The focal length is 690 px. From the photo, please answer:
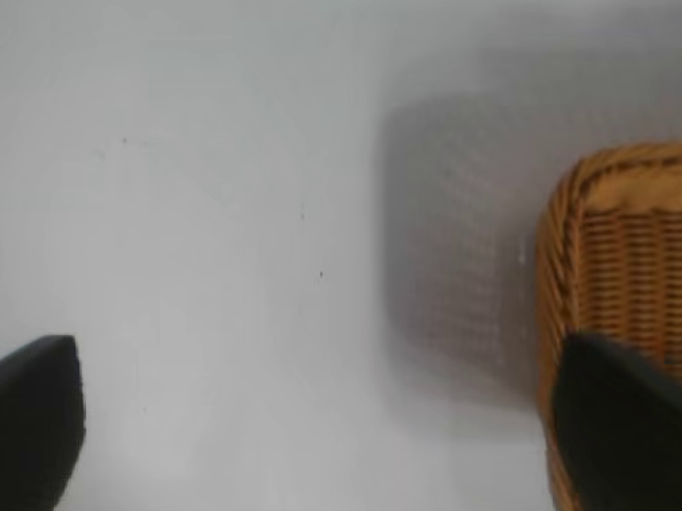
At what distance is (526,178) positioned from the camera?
0.39 m

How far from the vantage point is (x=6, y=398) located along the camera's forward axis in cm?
9.6

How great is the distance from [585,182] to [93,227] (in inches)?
9.58

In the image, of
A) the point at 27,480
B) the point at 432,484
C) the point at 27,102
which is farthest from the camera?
the point at 432,484

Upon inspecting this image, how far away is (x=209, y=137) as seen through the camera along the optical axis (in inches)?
14.29

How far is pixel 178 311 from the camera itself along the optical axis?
1.211 feet

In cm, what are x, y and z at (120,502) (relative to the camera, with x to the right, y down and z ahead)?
(-11.9, 13.3, 37.5)

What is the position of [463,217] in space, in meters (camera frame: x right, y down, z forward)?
(0.068, -0.022, 0.390)

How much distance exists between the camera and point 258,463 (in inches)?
15.16

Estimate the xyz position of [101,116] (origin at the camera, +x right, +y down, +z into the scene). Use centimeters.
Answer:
(-12.3, -7.2, 35.3)

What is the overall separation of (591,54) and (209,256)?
241 millimetres

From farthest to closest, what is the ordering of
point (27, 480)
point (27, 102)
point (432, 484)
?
point (432, 484), point (27, 102), point (27, 480)

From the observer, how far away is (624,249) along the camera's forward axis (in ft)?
1.29

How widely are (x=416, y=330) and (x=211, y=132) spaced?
15.7 centimetres

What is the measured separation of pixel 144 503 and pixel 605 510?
0.32 meters

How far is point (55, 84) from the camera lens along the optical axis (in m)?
0.35

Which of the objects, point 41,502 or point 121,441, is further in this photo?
point 121,441

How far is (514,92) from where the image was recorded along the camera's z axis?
0.39 metres

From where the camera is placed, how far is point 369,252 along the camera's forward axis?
383mm

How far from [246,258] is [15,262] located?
11.7cm

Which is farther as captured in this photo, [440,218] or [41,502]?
[440,218]

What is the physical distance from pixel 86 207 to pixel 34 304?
0.187ft

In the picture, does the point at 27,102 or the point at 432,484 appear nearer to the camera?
the point at 27,102
